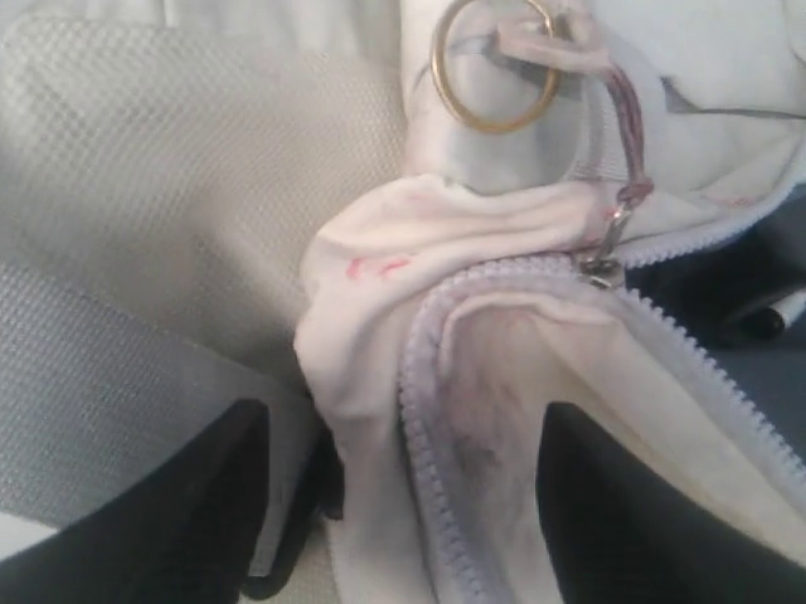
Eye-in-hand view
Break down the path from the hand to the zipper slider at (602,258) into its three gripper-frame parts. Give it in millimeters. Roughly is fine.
right 42 millimetres, up 28 millimetres, forward 25 millimetres
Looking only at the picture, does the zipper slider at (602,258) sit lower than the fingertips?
no
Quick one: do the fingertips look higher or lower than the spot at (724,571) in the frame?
higher
